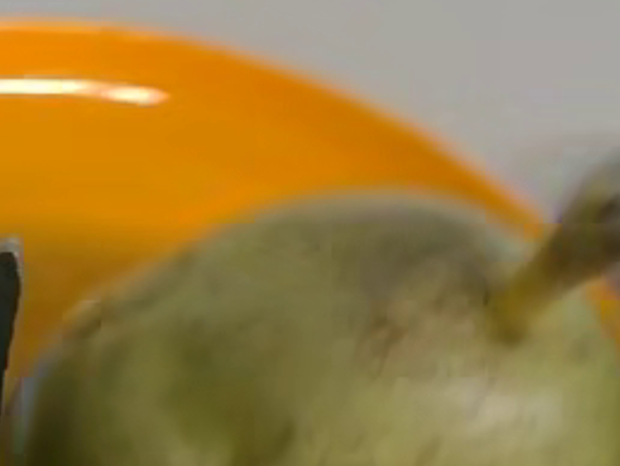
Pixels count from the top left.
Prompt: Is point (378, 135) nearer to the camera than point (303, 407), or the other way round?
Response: Point (303, 407).

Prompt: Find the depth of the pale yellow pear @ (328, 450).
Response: 7.4 centimeters.

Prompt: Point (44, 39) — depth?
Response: 18.0 centimeters.

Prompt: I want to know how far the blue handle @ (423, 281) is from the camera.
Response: No blue handle in this image.

